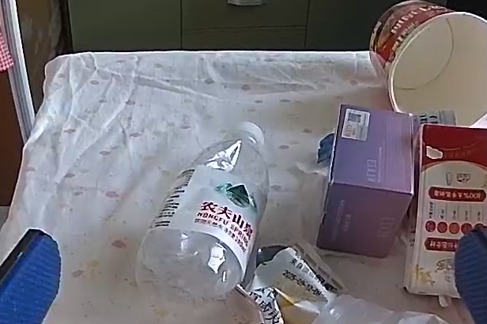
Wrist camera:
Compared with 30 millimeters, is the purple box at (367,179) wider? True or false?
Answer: True
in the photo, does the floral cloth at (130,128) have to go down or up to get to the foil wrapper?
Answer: Down
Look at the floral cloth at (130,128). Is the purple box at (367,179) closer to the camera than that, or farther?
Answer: Closer
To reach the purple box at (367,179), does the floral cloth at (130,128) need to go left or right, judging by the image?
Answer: Right
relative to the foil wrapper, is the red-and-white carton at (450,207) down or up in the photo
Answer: Up
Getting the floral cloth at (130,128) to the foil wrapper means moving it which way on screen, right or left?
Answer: Right
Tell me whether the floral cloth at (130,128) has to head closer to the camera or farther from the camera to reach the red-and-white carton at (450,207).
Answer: Closer
